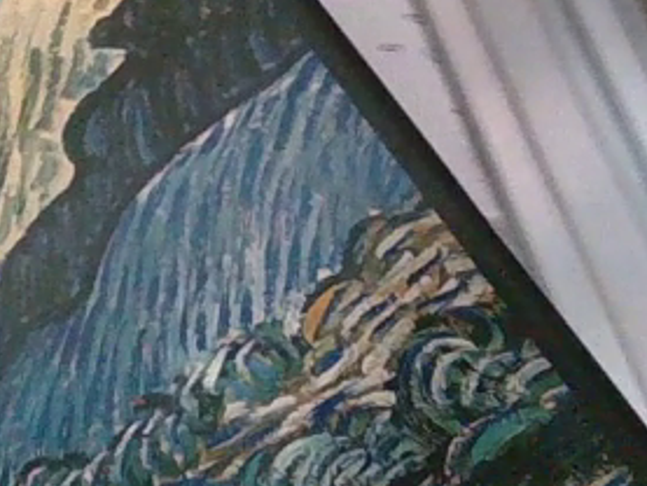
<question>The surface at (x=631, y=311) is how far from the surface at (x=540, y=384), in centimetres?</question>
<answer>9.4 cm</answer>
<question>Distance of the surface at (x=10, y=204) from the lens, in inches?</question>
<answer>4.0 in</answer>
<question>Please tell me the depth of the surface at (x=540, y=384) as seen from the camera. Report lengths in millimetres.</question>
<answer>95 mm</answer>
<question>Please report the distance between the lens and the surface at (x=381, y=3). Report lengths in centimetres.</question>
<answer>18.5 cm</answer>
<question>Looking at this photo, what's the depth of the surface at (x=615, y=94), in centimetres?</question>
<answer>18.8 cm</answer>
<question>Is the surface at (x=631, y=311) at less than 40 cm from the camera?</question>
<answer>yes</answer>
